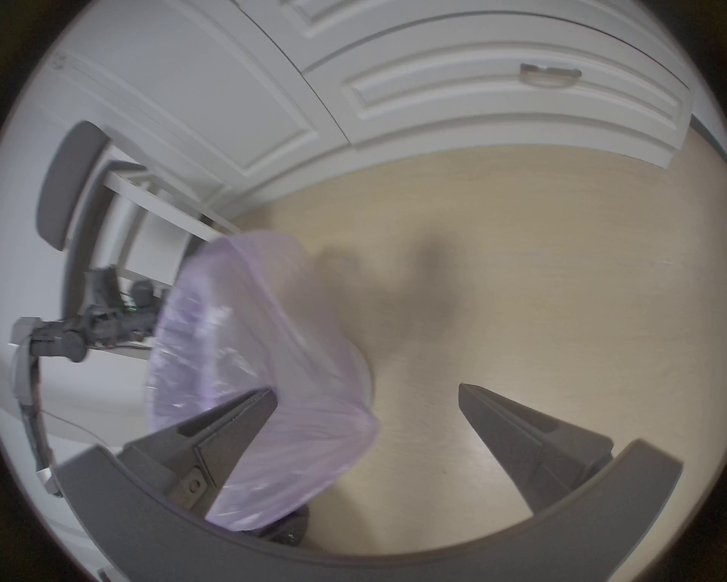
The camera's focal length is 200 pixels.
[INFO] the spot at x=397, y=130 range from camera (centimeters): 32.0
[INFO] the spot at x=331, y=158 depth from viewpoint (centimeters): 42.4
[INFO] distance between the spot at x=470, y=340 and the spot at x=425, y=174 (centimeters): 32.7
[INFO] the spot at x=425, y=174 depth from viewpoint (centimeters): 35.7
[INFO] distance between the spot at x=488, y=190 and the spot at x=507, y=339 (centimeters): 25.3
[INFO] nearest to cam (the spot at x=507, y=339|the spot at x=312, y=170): spot at x=507, y=339
